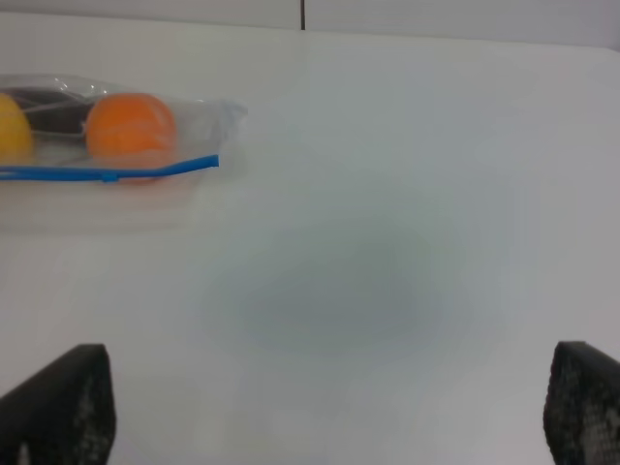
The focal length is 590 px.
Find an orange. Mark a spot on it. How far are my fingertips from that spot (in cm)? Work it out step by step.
Where the fingertips would meet: at (324, 380), depth: about 12.0 cm
Orange: at (130, 126), depth: about 47.4 cm
Ahead = object depth - fingertip depth = 47.4 - 12.0 = 35.4 cm
Right of the fingertips: about -14.8 cm
Down from the fingertips: about -11.5 cm
Total distance = sqrt(ahead^2 + right^2 + down^2) = sqrt(35.4^2 + (-14.8)^2 + (-11.5)^2) = 40.1 cm
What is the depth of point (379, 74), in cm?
62.9
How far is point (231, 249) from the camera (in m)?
0.47
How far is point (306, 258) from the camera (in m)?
0.47
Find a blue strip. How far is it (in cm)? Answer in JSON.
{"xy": [68, 173], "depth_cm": 44.5}
